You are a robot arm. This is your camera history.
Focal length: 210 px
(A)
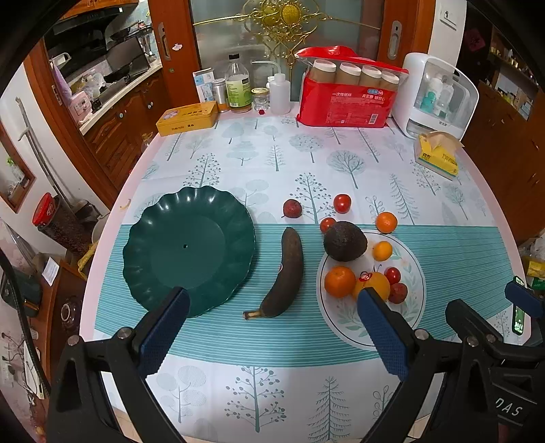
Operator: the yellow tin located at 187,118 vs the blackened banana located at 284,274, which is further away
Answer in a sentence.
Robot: The yellow tin lies farther out.
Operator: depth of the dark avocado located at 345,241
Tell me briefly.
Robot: 276 mm or so.
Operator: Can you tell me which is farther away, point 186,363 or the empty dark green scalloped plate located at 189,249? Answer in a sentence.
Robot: The empty dark green scalloped plate located at 189,249 is further.
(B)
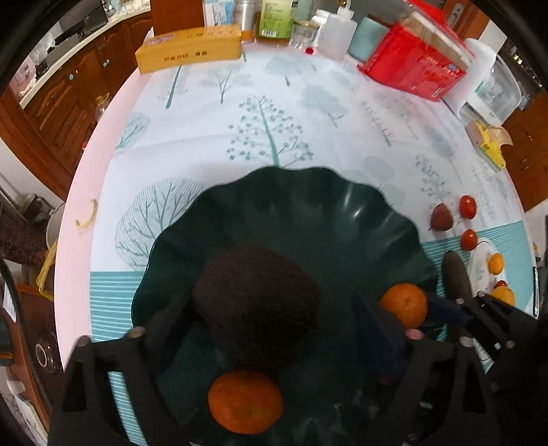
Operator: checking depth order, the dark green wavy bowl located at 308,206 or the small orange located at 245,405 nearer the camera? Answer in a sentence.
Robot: Pretty sure it's the small orange.
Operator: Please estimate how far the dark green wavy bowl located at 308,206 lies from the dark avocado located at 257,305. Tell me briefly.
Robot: Just about 102 mm.
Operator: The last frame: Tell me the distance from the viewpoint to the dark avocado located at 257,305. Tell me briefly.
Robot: 73 mm or so.
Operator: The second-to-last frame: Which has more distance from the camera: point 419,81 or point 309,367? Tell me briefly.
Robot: point 419,81
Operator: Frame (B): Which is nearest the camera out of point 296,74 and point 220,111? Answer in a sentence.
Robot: Pretty sure it's point 220,111.
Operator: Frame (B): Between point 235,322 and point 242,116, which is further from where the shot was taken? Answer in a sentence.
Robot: Point 242,116 is the farther one.
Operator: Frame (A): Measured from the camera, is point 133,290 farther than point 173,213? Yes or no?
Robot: no
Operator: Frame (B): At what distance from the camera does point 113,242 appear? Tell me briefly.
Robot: 140 mm, roughly.
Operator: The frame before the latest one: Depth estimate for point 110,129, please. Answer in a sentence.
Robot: The depth is 955 mm.
